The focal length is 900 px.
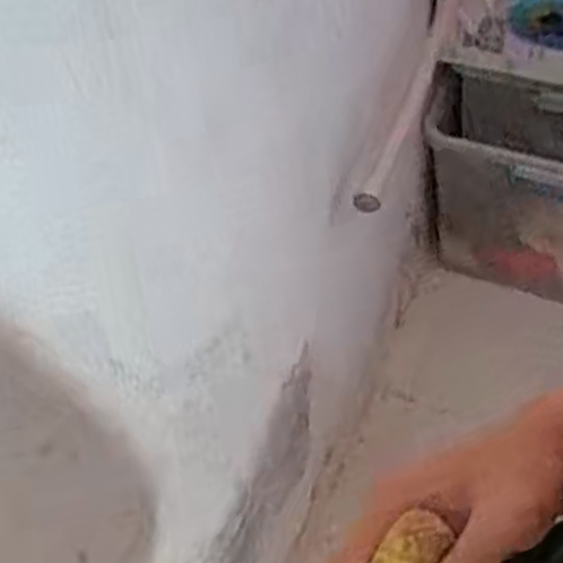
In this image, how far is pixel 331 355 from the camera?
1.522 metres

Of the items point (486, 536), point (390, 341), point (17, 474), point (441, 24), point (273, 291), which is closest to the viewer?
point (486, 536)

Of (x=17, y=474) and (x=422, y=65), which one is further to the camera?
(x=422, y=65)

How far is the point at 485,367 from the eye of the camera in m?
1.655

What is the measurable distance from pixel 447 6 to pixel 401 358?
2.064ft

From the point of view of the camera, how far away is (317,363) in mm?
1516

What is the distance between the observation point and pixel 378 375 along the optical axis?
1583 mm

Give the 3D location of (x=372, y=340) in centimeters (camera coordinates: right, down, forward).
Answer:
(15.7, 10.2, 155.2)

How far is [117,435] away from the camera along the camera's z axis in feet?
2.153

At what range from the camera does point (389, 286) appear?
1510mm

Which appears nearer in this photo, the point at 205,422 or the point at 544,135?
the point at 205,422

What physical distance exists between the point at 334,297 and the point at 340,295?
1.3cm

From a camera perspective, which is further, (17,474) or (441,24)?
(441,24)

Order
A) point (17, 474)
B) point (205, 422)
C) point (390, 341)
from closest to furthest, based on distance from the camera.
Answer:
1. point (17, 474)
2. point (205, 422)
3. point (390, 341)

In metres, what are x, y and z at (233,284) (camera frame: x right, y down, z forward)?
(-0.070, 0.005, 1.349)

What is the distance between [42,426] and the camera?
564mm

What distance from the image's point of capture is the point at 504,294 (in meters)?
1.629

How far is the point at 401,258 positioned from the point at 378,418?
1.011 ft

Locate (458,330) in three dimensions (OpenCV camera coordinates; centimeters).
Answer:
(32.0, 8.9, 161.4)

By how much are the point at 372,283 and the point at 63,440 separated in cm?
94.5

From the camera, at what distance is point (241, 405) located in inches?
37.48

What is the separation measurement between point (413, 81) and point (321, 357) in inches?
19.19

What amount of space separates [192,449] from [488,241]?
89.2 cm
